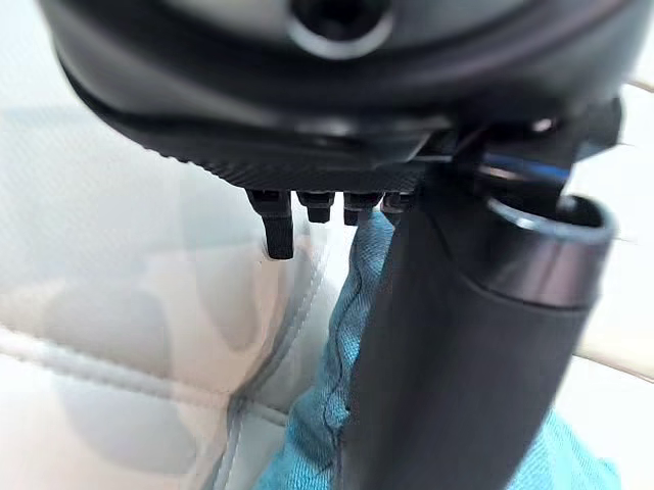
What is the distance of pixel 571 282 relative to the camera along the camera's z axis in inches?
1.68

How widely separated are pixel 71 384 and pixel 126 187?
0.277ft

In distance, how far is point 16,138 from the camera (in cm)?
10.9

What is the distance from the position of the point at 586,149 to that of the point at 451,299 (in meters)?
0.033

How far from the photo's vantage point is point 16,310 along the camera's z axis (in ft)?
0.360

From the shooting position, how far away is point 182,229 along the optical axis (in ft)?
0.498

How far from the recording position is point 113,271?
0.133 metres

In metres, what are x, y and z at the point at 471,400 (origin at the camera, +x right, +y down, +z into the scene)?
(0.022, 0.023, 0.050)

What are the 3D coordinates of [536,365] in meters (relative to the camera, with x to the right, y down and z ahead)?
(0.030, 0.016, 0.047)

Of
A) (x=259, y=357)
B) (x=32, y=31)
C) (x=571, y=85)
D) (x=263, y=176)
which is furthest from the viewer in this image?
(x=259, y=357)

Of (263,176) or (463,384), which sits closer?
(463,384)

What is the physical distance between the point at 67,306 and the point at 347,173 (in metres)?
0.129

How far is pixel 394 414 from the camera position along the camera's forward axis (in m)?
0.060

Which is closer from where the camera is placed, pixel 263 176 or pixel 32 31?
pixel 263 176

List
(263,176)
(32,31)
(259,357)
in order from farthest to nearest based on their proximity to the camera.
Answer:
(259,357) → (32,31) → (263,176)

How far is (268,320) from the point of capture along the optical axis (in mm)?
195

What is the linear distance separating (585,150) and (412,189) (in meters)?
0.030

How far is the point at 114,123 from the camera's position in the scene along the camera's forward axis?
53 mm

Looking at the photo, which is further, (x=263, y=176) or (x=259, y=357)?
(x=259, y=357)

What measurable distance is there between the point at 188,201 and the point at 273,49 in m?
0.132

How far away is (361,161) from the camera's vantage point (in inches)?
2.19

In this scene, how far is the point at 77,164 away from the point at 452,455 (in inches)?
6.31

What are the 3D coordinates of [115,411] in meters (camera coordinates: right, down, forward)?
(-0.099, 0.066, 0.135)
